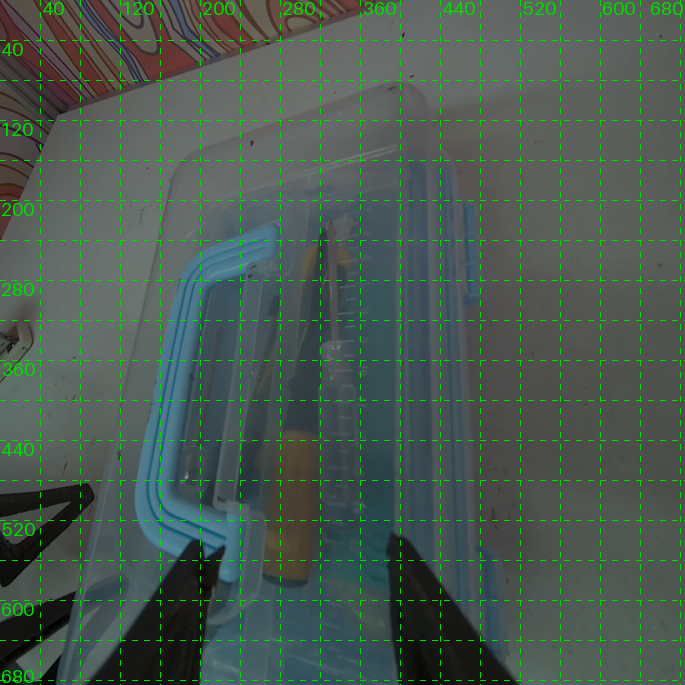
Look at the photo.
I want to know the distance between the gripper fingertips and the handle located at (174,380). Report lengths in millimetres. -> 94
